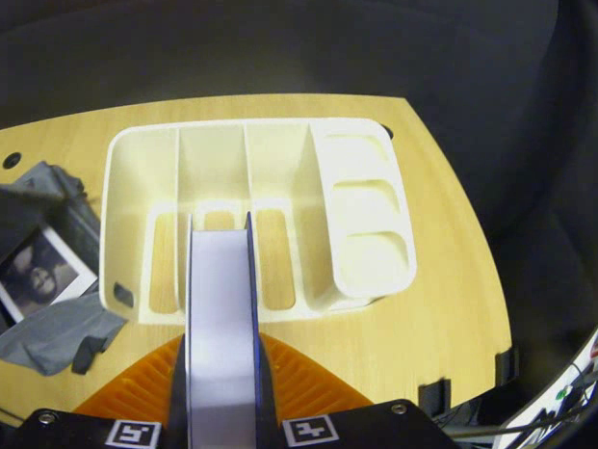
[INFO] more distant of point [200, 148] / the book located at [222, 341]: Point [200, 148]
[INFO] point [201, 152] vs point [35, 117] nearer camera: Point [201, 152]
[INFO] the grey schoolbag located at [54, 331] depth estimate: 12.4 inches
